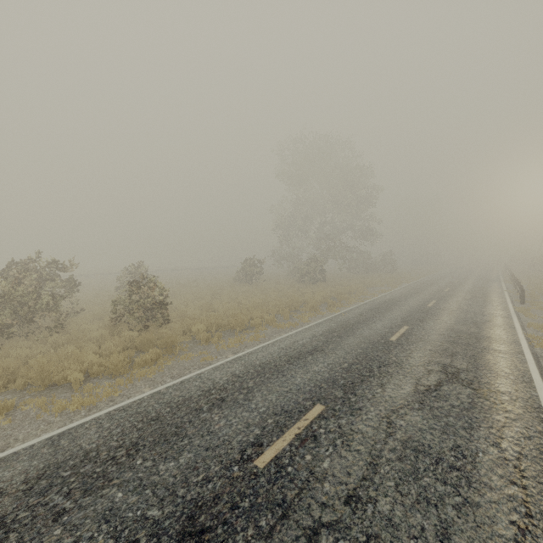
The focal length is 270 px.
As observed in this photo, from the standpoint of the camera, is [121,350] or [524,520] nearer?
[524,520]

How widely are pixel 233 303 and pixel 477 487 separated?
46.9 ft

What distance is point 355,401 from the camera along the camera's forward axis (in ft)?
18.7

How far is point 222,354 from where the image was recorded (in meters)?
9.28

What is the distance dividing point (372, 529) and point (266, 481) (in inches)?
54.3

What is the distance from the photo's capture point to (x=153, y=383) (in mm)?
7254

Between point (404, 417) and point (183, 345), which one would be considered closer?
point (404, 417)

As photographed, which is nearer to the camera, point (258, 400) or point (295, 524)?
point (295, 524)

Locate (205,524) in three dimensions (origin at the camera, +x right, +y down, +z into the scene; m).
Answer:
(-0.76, 2.94, 3.15)

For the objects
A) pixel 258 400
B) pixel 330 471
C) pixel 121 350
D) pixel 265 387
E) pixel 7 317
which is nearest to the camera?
pixel 330 471

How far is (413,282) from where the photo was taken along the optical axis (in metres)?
28.6

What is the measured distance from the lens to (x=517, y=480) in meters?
3.79

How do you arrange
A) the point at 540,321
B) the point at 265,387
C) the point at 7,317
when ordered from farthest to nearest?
the point at 540,321, the point at 7,317, the point at 265,387

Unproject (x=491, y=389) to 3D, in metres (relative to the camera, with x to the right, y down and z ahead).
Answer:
(5.09, 2.72, 6.27)

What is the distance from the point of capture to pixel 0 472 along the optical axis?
13.4 ft

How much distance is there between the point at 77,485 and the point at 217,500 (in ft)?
6.60

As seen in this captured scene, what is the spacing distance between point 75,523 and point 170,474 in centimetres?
110

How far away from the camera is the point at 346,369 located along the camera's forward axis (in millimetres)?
7262

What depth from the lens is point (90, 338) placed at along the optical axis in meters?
11.0

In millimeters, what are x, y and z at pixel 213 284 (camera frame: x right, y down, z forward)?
(-5870, 1328, 27422)

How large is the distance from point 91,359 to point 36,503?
5.14 m

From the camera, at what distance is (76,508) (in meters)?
3.39

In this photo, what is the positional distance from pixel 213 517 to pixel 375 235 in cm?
3313
